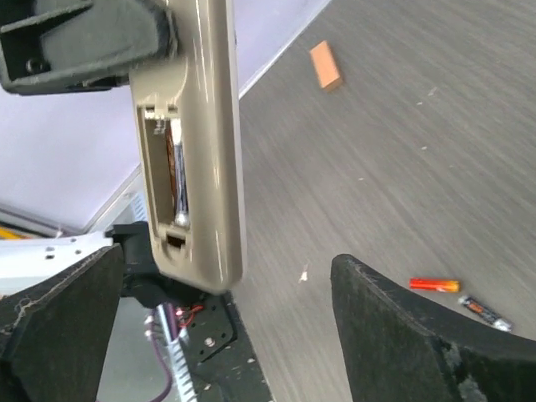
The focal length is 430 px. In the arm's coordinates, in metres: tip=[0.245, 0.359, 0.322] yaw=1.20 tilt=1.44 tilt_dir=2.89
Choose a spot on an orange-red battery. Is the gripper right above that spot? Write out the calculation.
Orange-red battery: at (453, 286)
Where the gripper would land: (467, 371)
Gap right in the image: about 0.007 m (as if seen from straight overhead; perspective puts the point's pixel left of the landing spot)
Gap up in the image: about 0.069 m
Image right, in the arm's axes = (cos(yaw), sin(yaw)) = (cos(1.20), sin(1.20)) = (0.362, 0.932)
Image up, in the arm's axes = (-sin(yaw), cos(yaw)) = (-0.932, 0.362)
Move = gap right * image right + gap up * image up = 0.007 * (0.362, 0.932) + 0.069 * (-0.932, 0.362) = (-0.062, 0.032) m
New position = tip + move = (0.245, 0.359) + (-0.062, 0.032) = (0.183, 0.391) m
Length of the move = sqrt((-0.062)^2 + 0.032^2) = 0.070 m
Lined up (within 0.02 m)? 0.070 >= 0.02, so no
